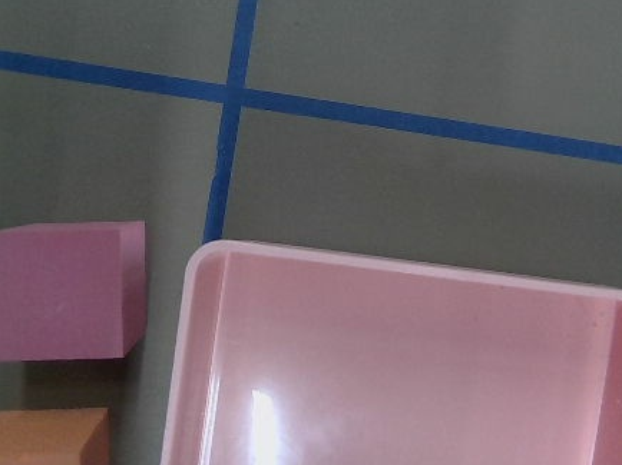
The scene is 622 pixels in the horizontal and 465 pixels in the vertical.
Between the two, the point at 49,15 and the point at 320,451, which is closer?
the point at 49,15

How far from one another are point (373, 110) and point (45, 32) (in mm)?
184

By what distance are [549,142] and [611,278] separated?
87 mm

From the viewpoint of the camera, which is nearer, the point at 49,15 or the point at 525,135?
the point at 49,15

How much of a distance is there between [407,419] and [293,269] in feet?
0.357

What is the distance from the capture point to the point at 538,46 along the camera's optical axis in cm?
37.2

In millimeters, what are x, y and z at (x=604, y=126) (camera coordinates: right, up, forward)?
(168, 61, 380)

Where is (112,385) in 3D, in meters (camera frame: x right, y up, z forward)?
(-0.111, -0.086, 0.372)

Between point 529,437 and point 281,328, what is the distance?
0.516 ft

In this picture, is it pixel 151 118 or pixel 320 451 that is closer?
pixel 151 118

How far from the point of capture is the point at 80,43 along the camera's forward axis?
35.3cm

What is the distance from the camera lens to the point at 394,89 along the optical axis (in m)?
0.368

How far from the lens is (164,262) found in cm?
36.7

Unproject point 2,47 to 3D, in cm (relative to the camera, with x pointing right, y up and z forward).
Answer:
(-16.7, 10.0, 35.0)

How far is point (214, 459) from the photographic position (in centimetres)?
37.9

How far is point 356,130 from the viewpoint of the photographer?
36.9cm

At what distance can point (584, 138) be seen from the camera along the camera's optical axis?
37.9cm

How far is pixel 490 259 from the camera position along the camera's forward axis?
382 millimetres

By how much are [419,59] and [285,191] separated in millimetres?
105

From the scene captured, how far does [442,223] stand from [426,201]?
1.6 cm

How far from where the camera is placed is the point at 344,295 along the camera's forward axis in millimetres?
375
